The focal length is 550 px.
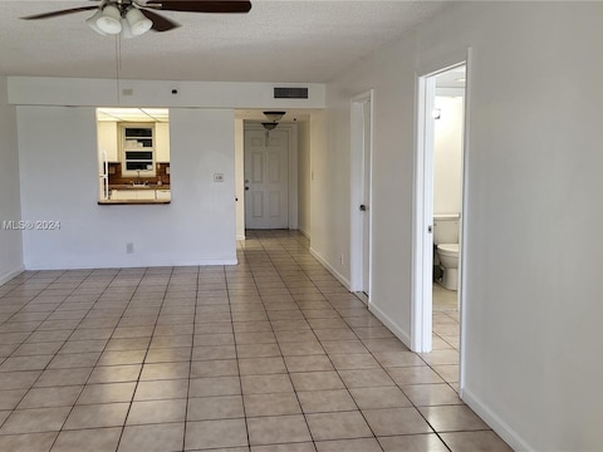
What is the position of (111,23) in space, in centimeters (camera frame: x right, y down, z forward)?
(-91, -97, 264)

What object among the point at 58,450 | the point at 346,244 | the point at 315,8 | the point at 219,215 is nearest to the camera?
the point at 58,450

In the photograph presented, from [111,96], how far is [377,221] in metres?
3.60

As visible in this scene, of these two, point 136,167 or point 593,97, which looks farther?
point 136,167

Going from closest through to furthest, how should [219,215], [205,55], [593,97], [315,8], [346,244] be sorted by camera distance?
[593,97]
[315,8]
[205,55]
[346,244]
[219,215]

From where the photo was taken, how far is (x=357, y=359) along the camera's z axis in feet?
11.9

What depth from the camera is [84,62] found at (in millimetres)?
5179

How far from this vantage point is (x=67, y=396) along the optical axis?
3.07 m

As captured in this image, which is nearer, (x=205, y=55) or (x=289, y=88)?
(x=205, y=55)

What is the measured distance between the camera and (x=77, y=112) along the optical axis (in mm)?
6472

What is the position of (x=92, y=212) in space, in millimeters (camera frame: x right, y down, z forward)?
(-2542, -161, 6687)

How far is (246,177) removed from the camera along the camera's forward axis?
1073 centimetres

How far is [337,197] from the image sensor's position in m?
6.02

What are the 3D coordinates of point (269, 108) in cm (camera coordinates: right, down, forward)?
(-39, -143, 669)

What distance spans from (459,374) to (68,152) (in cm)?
530

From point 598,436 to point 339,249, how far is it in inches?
163

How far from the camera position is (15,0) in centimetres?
315

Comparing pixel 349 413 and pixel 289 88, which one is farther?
pixel 289 88

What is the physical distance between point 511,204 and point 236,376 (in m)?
1.89

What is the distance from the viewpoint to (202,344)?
154 inches

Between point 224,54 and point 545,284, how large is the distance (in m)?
3.49

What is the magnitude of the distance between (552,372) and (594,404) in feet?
0.85

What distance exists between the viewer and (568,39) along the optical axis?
2.05 m
